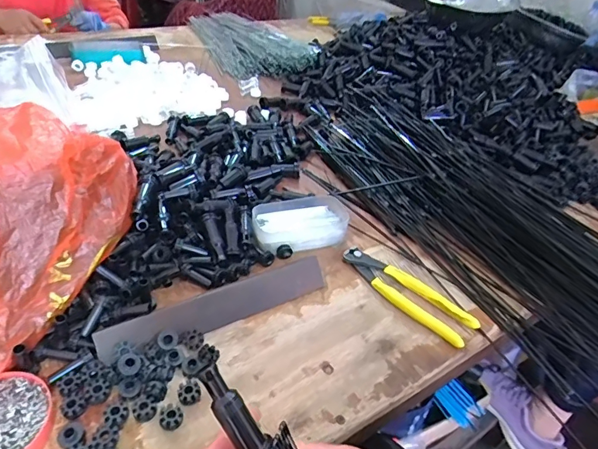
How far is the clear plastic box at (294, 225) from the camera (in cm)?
56.2
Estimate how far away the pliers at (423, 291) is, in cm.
49.6
